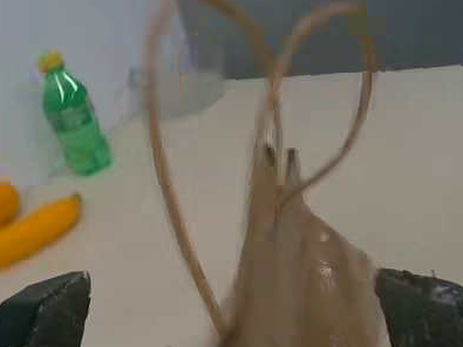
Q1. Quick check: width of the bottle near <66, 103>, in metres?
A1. about 0.059m

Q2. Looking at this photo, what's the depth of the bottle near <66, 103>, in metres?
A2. about 0.581m

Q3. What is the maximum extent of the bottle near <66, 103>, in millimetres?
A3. about 159mm

